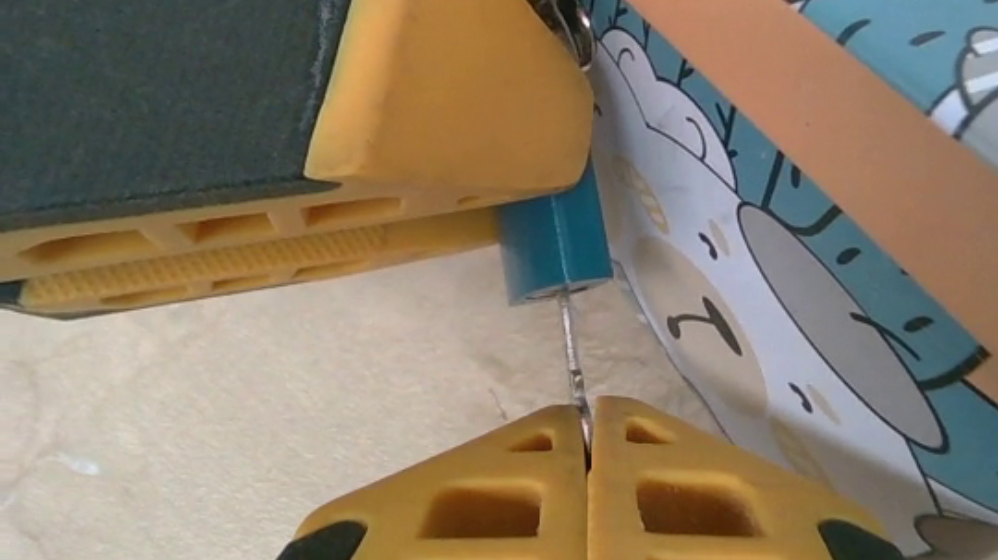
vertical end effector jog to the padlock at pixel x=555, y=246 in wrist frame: Up by 2.3cm.
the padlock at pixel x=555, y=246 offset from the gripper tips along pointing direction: 0.9cm.
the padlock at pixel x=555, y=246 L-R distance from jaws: Left by 0.5cm.
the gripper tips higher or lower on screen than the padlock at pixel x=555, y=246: Lower.
